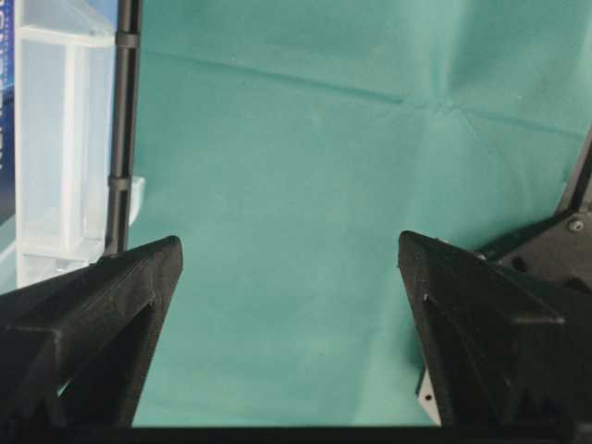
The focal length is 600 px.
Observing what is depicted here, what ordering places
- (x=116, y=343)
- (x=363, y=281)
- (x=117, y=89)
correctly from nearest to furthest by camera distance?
(x=116, y=343), (x=117, y=89), (x=363, y=281)

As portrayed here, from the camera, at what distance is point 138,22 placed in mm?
232

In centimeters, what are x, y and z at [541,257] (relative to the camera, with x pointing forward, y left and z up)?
(35.7, -14.8, -1.7)

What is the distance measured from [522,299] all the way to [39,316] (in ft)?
0.260

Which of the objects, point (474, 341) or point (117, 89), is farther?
point (117, 89)

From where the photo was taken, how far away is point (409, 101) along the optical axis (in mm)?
345

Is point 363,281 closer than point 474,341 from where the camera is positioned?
No

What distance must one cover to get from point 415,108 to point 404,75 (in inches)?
0.80

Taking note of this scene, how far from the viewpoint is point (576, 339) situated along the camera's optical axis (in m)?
0.085

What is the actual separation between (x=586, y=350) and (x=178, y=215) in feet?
1.018

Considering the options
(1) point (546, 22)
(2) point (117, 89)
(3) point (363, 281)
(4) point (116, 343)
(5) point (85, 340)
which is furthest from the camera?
(3) point (363, 281)

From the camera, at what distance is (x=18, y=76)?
0.176 meters

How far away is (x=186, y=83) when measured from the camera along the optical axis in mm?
340

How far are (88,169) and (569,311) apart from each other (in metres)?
0.153

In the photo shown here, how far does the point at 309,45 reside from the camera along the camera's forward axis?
1.091ft

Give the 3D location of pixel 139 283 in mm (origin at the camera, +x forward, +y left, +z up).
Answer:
(127, 32, -11)

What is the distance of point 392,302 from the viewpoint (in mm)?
395

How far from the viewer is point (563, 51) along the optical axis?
0.332 m

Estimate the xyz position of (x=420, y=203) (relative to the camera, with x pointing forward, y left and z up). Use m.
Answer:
(0.369, -0.078, 0.016)

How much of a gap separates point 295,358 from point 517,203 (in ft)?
0.578

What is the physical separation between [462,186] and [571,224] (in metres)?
0.066

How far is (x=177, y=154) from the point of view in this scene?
35.6 centimetres

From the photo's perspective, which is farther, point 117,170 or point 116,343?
point 117,170
